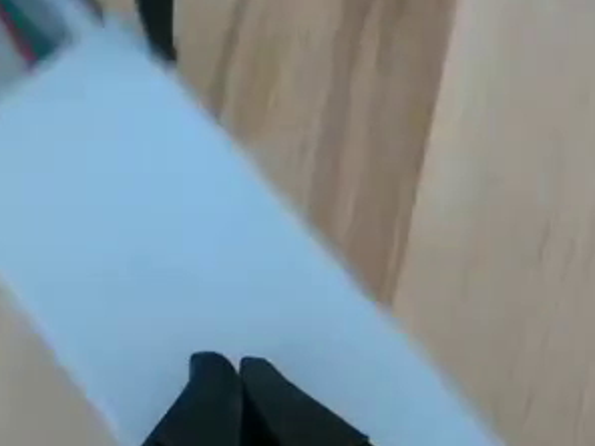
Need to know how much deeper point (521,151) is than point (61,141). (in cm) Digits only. 6.3
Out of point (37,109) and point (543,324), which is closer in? point (37,109)
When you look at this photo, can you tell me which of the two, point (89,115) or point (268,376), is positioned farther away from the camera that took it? point (89,115)
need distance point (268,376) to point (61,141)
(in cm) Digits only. 6.5
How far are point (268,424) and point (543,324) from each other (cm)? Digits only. 11.6
